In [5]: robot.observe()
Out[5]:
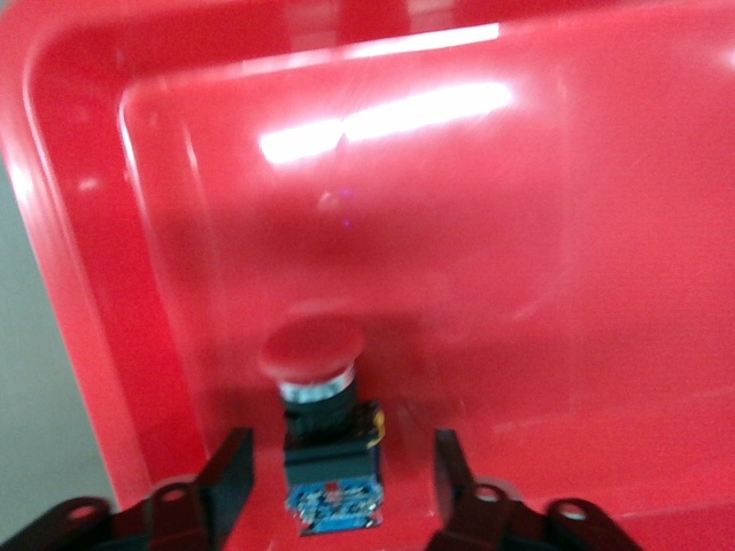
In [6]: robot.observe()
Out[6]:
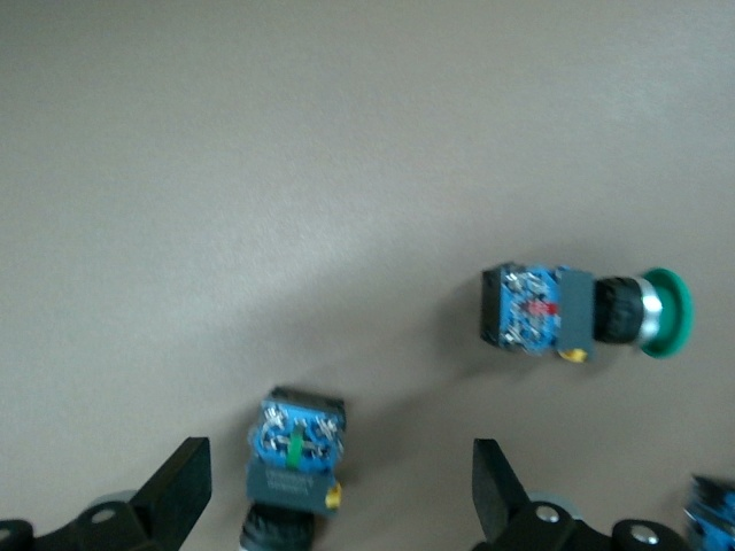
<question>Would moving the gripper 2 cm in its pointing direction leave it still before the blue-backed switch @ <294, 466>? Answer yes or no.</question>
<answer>no</answer>
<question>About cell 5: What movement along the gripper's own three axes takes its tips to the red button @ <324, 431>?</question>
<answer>The red button @ <324, 431> is 0.6 cm to the left, 1.1 cm up and 0.9 cm back.</answer>
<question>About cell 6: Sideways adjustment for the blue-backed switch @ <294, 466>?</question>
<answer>Around 2.0 cm to the left.</answer>
